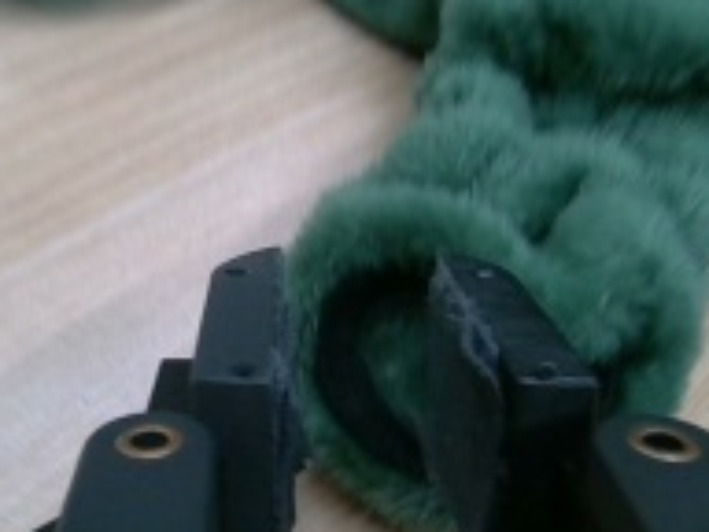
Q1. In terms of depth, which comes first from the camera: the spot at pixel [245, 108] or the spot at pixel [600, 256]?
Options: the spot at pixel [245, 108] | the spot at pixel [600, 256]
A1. the spot at pixel [600, 256]

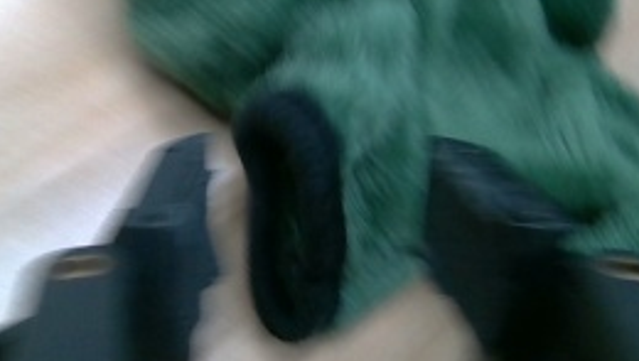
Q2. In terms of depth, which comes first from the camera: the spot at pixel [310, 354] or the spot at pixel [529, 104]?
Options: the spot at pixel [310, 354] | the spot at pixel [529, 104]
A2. the spot at pixel [310, 354]

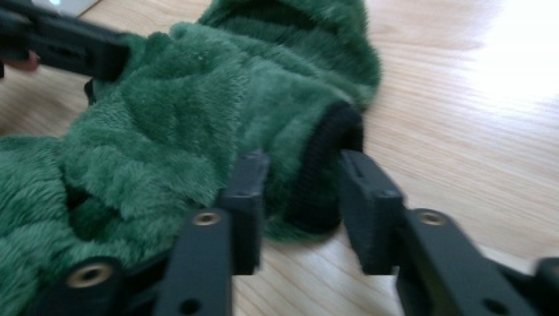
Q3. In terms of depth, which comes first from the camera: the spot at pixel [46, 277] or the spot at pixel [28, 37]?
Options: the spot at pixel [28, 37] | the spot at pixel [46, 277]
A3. the spot at pixel [46, 277]

